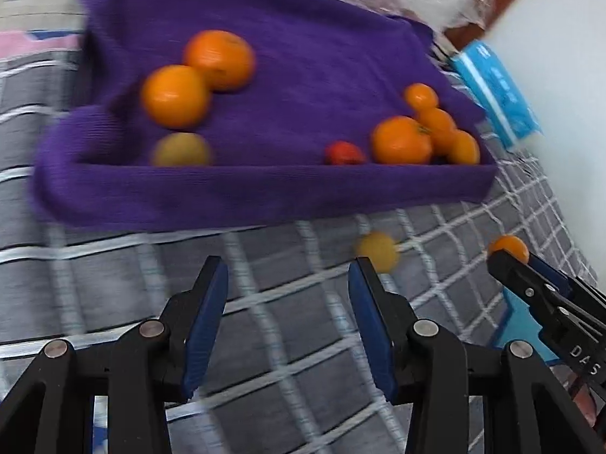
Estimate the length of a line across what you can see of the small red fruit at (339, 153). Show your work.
Real size ~ 2.3 cm
Edge pixels: (325, 153), (363, 153)
Size in pixels = 363 - 325 = 38 px
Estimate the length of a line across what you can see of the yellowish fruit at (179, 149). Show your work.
Real size ~ 2.5 cm
Edge pixels: (154, 150), (209, 148)
Size in pixels = sqrt((209 - 154)**2 + (150 - 148)**2) = 55 px
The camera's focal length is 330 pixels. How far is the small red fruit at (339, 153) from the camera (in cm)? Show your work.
Distance from the camera = focal length * real size / size in pixels = 330 * 2.3 / 38 = 20.0 cm
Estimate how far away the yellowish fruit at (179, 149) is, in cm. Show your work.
Distance from the camera = focal length * real size / size in pixels = 330 * 2.5 / 55 = 15.0 cm
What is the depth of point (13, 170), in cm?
11.7
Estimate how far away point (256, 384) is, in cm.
12.4
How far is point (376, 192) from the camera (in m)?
0.192
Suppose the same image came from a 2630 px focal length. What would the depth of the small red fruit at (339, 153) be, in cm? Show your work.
Distance from the camera = focal length * real size / size in pixels = 2630 * 2.3 / 38 = 159.2 cm
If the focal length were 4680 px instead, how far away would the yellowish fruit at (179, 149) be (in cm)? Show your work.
Distance from the camera = focal length * real size / size in pixels = 4680 * 2.5 / 55 = 212.7 cm
